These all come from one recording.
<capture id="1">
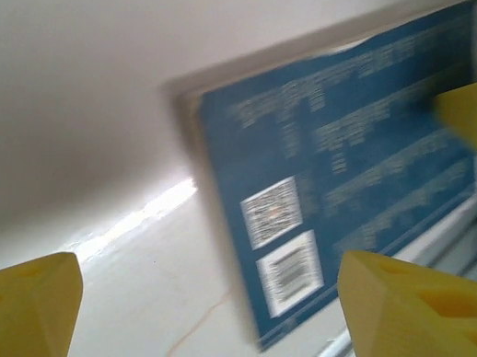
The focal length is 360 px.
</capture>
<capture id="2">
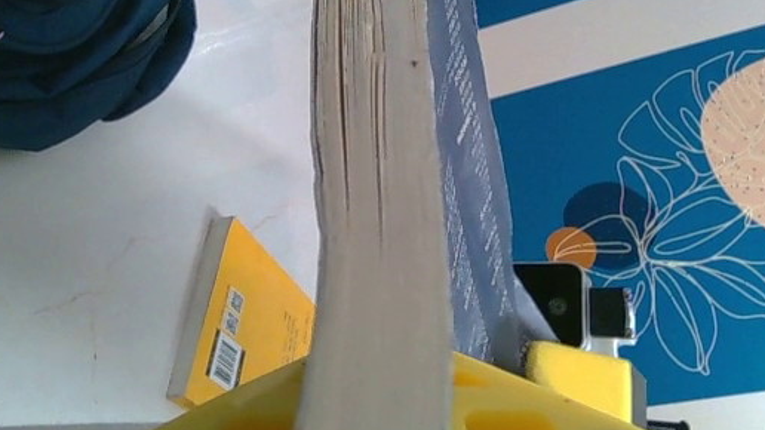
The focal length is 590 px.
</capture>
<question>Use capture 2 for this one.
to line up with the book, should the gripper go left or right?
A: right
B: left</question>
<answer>B: left</answer>
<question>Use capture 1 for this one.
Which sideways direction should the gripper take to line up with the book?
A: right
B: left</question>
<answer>A: right</answer>
